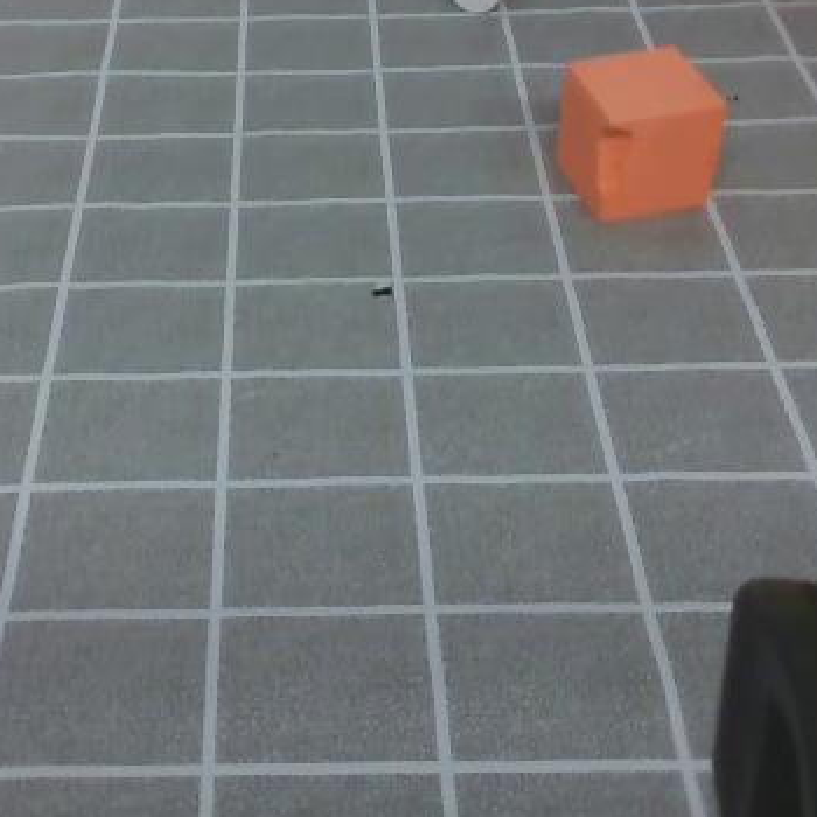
Prompt: If this photo were printed as a transparency, would the orange cube at [643, 117] appear on the right or left when viewed face-up? Return JSON.
Response: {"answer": "right"}

Prompt: Swinging the camera left or right: which one points it more at the orange cube at [643, 117]? Return JSON.
Response: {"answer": "right"}

